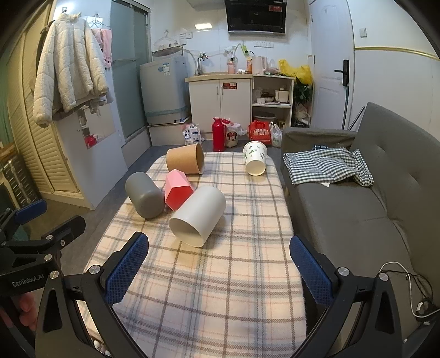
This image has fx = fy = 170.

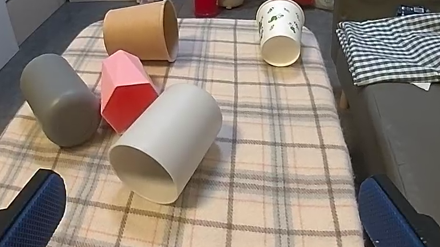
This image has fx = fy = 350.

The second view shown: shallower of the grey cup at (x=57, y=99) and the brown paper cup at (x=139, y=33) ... the grey cup
